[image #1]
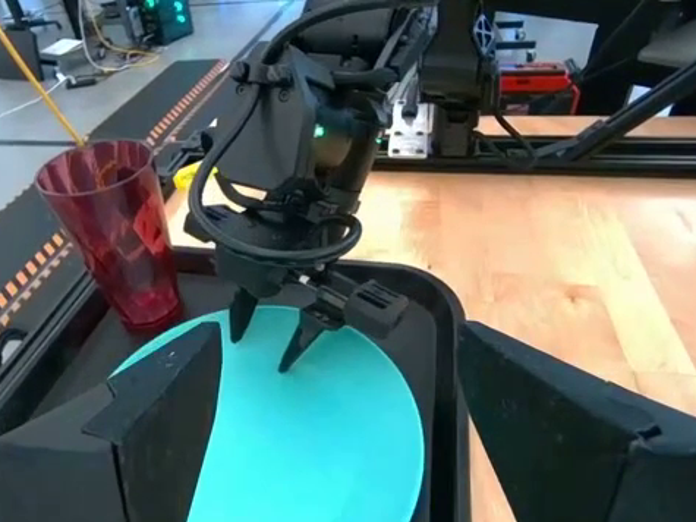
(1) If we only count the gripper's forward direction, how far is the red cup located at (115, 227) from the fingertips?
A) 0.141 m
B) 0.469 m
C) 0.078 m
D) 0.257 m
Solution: D
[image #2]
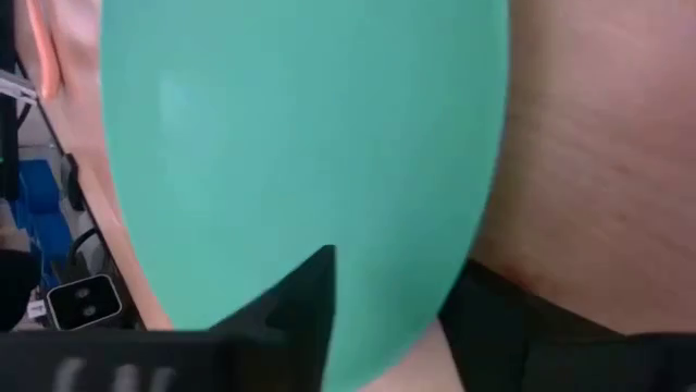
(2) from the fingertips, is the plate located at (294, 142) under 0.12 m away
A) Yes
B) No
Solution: A
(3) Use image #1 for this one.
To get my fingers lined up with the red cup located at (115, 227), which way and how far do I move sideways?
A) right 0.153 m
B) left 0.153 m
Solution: B
